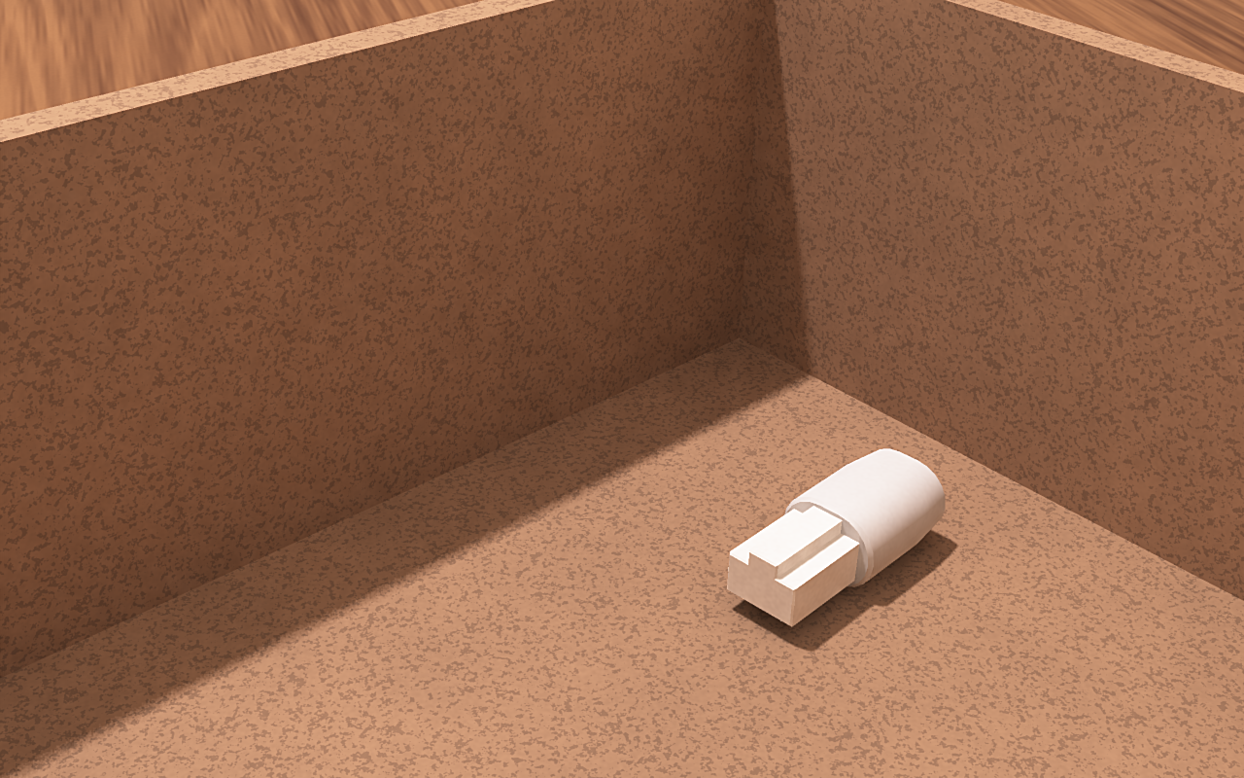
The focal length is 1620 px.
Question: how far away is the plug near 838,535 from the camera in this shot
(in centimetres) Leave out the unit.
Answer: 22.9

Question: From where this photo was taken, how far away is pixel 162,620 (centimetres)? Leave out the unit.
Answer: 22.4

Question: Estimate the distance from the camera to pixel 978,24. (in centimetres) Leave out the unit.
Answer: 23.5

Question: What distance is pixel 312,190 from the camera at (centimetres)? Leave out the unit.
Answer: 21.6

Question: Which object lies further away from the lens, pixel 679,445 or pixel 103,115?
Answer: pixel 679,445

Question: Need depth of pixel 363,99 from the camera. (in centimetres) Leave out the unit.
Answer: 21.6

